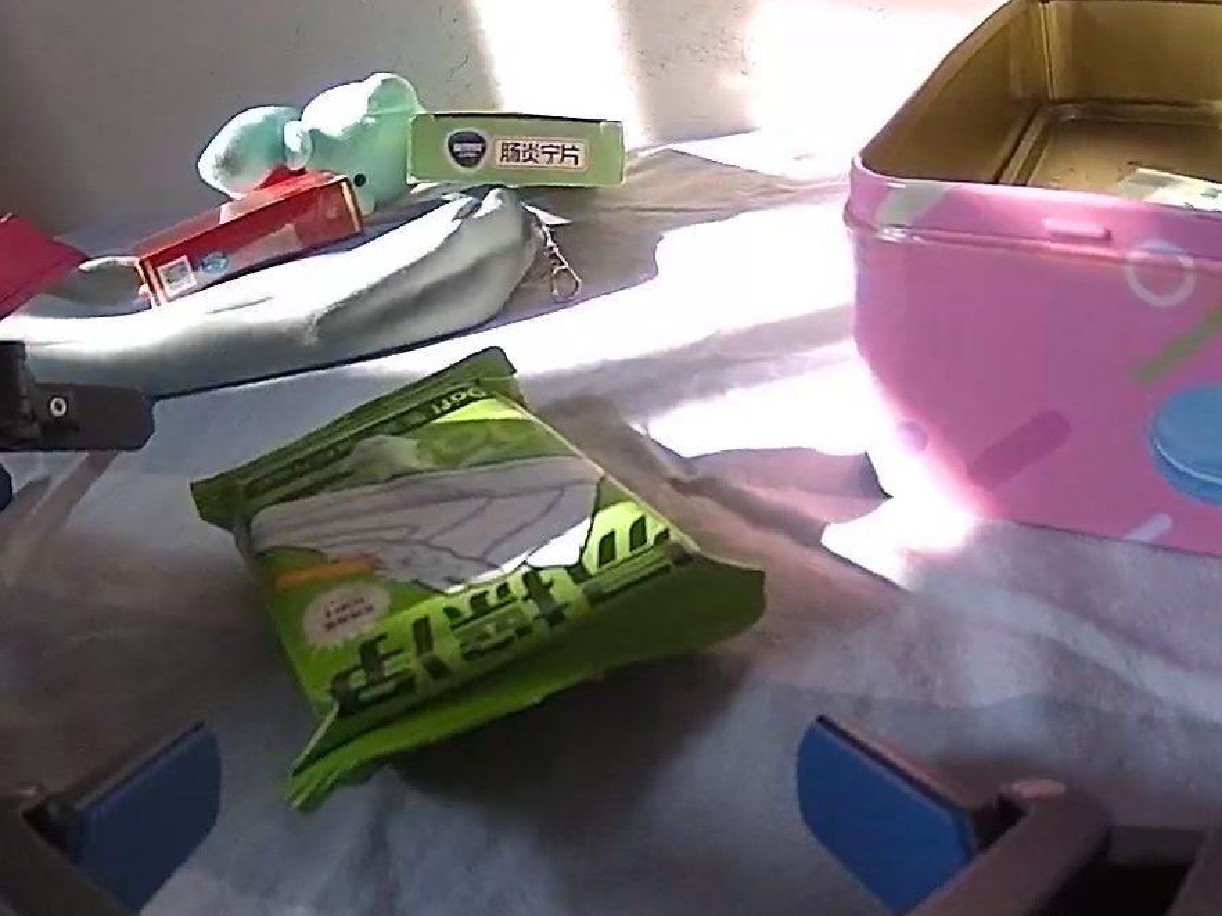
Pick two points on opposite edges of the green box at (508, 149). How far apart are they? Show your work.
Actual span ≈ 7.9 cm
Edges: (411, 145), (625, 156)
Span in pixels = √((625 − 411)² + (156 − 145)²) = 214 px
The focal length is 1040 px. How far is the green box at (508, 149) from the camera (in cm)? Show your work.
Distance = focal length × actual span ÷ span in pixels = 1040 × 7.9 ÷ 214 = 38.4 cm
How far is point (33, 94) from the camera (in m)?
0.633
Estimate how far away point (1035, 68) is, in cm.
36.9
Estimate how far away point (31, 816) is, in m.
0.086
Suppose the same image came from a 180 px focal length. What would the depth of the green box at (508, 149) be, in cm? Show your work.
Distance = focal length × actual span ÷ span in pixels = 180 × 7.9 ÷ 214 = 6.6 cm
